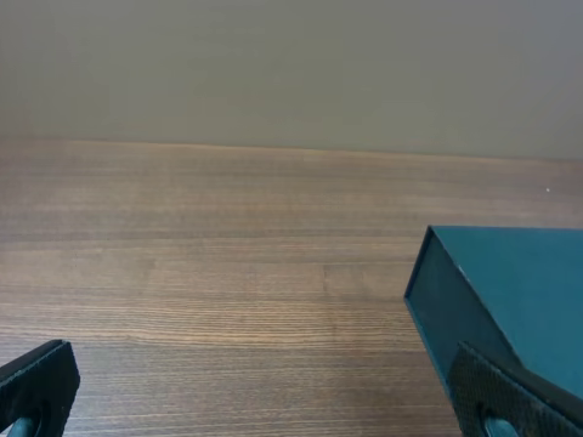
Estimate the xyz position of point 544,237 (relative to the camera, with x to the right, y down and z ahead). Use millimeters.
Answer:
(198, 15, 320)

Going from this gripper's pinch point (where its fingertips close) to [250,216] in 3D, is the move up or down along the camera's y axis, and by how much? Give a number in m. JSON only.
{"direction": "up", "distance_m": 0.036}

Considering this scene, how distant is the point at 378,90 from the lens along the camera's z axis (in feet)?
1.94

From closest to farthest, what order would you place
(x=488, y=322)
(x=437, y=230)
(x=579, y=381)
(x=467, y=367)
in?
(x=467, y=367)
(x=579, y=381)
(x=488, y=322)
(x=437, y=230)

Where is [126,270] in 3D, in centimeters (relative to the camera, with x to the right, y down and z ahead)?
(-15.4, 4.8, 35.7)

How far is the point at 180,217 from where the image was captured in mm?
436

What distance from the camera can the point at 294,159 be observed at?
23.17 inches

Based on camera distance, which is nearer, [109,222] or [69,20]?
[109,222]

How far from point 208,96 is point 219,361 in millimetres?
408

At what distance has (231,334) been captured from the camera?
30.9cm

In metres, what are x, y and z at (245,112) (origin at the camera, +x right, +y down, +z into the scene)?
(-0.069, -0.159, 0.590)

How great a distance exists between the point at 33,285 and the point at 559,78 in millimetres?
732

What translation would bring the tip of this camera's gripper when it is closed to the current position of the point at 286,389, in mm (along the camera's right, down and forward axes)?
(3, 85, 180)

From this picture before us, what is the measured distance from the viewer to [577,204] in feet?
1.82

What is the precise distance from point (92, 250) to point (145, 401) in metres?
0.18

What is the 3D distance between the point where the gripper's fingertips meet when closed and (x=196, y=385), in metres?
0.20

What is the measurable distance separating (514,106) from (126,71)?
1.905ft

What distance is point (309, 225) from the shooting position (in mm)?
449

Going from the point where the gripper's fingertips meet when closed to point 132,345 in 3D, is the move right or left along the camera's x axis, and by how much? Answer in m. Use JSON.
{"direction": "left", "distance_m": 0.113}

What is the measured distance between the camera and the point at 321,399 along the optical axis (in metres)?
0.27

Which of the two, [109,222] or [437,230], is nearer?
[437,230]

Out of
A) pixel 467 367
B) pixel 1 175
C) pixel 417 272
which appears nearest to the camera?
pixel 467 367

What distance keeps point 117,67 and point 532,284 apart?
0.55m

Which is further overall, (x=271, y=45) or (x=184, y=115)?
(x=184, y=115)

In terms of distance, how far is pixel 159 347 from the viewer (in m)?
0.29

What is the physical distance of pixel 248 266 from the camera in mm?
380

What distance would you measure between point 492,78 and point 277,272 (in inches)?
18.07
